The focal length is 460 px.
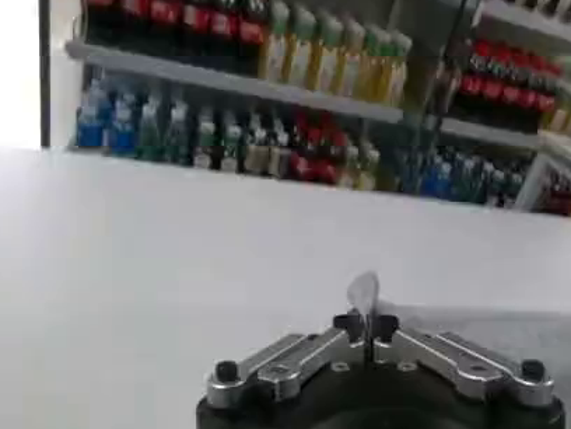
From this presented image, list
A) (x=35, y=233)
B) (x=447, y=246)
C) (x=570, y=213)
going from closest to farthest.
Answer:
(x=35, y=233) → (x=447, y=246) → (x=570, y=213)

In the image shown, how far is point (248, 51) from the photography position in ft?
4.07

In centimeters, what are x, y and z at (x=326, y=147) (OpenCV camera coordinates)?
(12.5, -19.6, 135.6)

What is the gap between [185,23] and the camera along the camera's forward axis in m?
1.16

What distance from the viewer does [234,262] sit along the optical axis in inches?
15.69

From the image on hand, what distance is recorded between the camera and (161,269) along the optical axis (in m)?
0.37

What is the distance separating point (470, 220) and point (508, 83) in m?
1.01

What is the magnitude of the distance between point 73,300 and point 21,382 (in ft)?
0.22

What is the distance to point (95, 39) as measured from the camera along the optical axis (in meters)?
1.16

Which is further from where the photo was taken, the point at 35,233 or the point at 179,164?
the point at 179,164

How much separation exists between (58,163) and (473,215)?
498 mm

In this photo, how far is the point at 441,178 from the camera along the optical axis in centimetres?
146.9

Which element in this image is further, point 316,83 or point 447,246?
point 316,83

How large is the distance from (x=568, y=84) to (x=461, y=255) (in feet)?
4.22

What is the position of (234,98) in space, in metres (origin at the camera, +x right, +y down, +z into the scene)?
(-0.153, -0.358, 1.453)

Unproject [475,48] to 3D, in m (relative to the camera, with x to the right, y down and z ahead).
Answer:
(0.581, -0.508, 1.348)

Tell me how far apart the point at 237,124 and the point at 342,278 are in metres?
1.03

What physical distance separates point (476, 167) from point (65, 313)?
1447 mm

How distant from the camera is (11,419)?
0.25 m

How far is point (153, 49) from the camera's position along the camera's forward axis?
3.868ft

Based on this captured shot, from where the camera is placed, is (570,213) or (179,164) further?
(570,213)

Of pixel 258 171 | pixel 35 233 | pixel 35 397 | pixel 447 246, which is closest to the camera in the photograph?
pixel 35 397

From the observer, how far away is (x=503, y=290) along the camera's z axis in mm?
451
